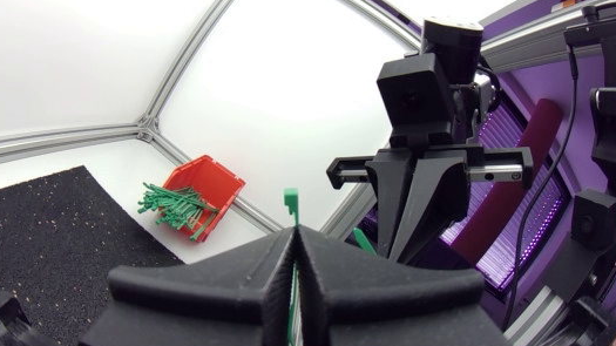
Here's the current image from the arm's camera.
<question>Please determine whether the point at (459, 269) is closer to the camera than the point at (239, 149).</question>
<answer>no</answer>
<question>What's the depth to the point at (327, 188)? Report lengths in m.</question>
<answer>about 0.835 m</answer>
<question>Out of the point at (300, 65) and the point at (501, 236), which one is the farther away?</question>
<answer>the point at (501, 236)</answer>
<question>Tell me the distance between the point at (459, 269) and the point at (300, 65). Report lengths in m.</question>
<answer>about 1.061 m</answer>
<question>Of the point at (488, 292) and the point at (369, 205), which one is farther from the camera?</question>
<answer>the point at (488, 292)</answer>
